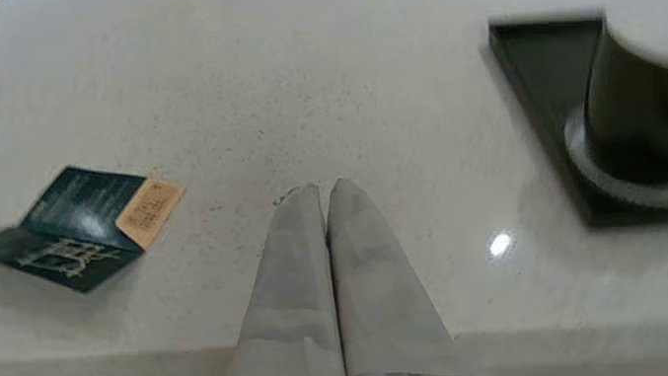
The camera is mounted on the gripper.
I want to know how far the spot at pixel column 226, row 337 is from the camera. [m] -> 0.345 metres
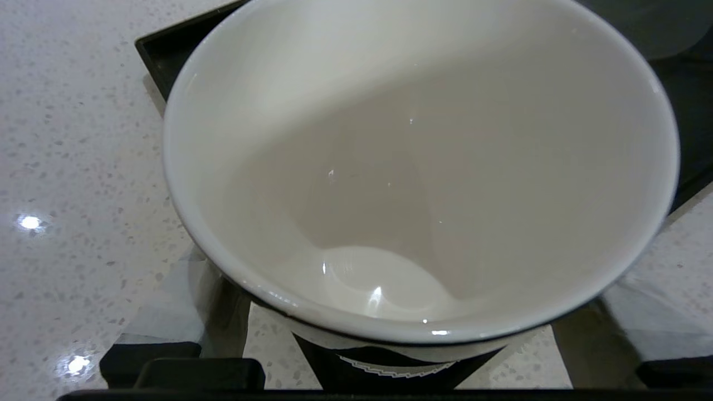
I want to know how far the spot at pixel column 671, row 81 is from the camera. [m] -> 0.227 metres
